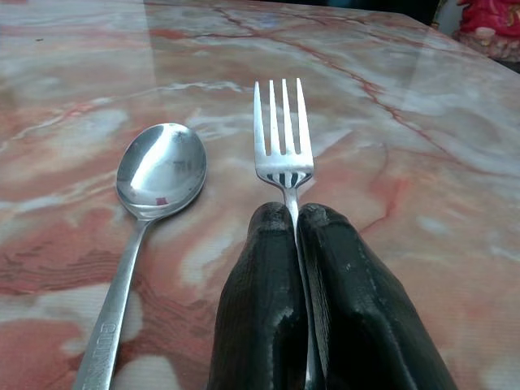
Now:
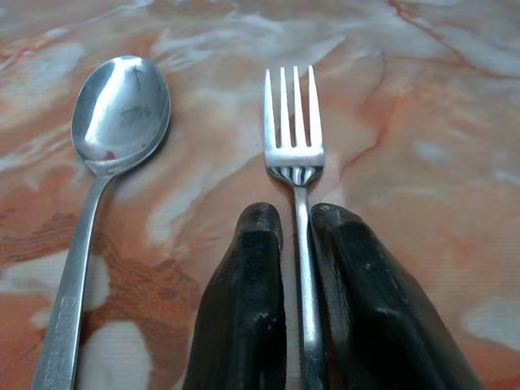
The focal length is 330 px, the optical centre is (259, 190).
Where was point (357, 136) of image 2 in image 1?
[368, 207]
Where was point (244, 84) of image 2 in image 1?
hidden
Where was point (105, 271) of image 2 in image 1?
[138, 306]
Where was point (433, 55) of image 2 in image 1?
[426, 151]
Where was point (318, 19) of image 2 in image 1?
[328, 114]
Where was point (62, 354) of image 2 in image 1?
[98, 380]
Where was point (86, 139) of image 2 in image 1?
[131, 185]
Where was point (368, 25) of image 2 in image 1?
[370, 123]
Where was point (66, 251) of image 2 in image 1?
[101, 284]
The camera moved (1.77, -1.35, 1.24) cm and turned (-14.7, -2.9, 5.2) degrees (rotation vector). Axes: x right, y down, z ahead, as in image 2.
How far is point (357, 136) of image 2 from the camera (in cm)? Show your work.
In image 1: (368, 207)
Lens distortion: small
Corrected for the turn = (368, 207) rotated by (14.7, 2.9, -5.2) degrees = (387, 110)
Disparity in x = 387 − 357 = 30 px
Pixels from centre = 387 − 259 = 128 px
Depth = (focal length × move right − pixels from centre × move ahead) ÷ disparity = (330 × 1.77 − 128 × 1.24) ÷ 30 = (584.1 − 158.72) ÷ 30 = 425.38 ÷ 30 = 14.2 cm
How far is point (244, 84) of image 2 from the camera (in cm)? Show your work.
In image 1: hidden, so can't triangulate
Estimated depth ≈ 16.4 cm
